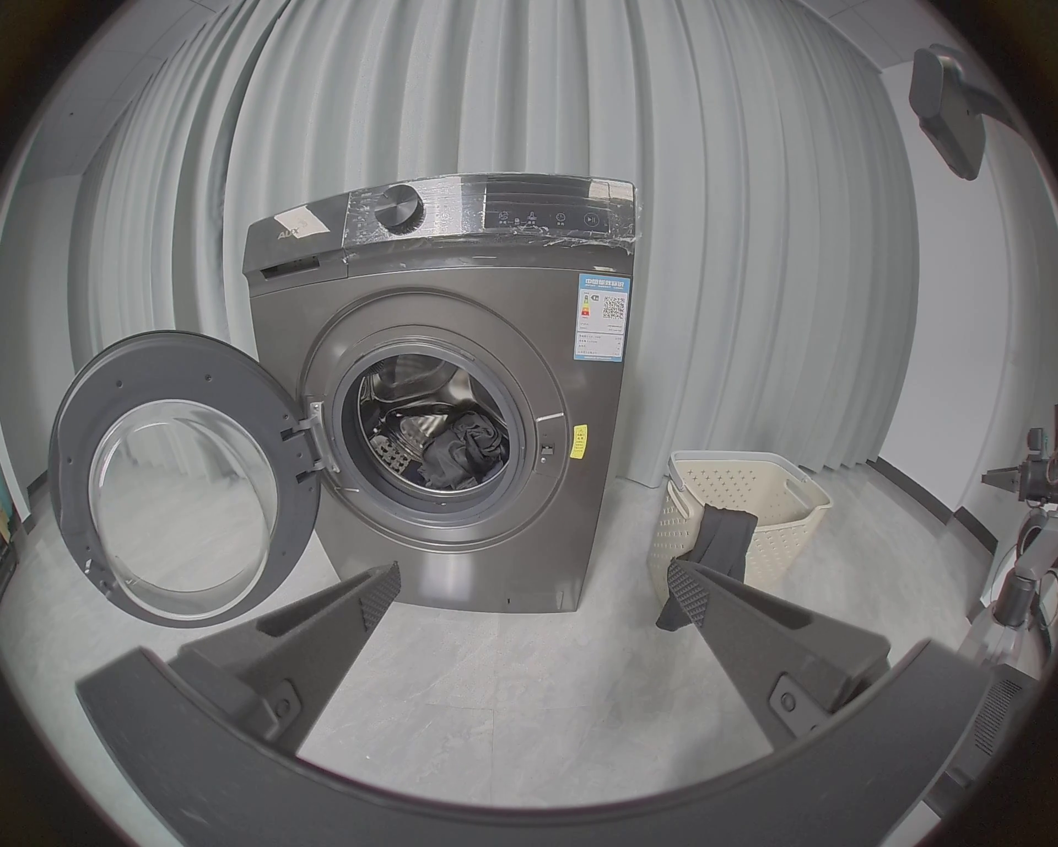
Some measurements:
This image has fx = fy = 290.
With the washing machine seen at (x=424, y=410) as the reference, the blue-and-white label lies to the right in the picture.
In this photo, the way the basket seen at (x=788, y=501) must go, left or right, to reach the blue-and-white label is left.
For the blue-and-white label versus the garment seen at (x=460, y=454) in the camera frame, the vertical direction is up.
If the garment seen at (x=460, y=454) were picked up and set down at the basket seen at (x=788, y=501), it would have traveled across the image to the right.
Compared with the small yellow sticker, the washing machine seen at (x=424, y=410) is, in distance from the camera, farther.
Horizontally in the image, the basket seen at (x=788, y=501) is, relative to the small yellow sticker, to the right.
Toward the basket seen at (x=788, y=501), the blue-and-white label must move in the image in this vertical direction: down.
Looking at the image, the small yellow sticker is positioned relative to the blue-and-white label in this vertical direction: down.
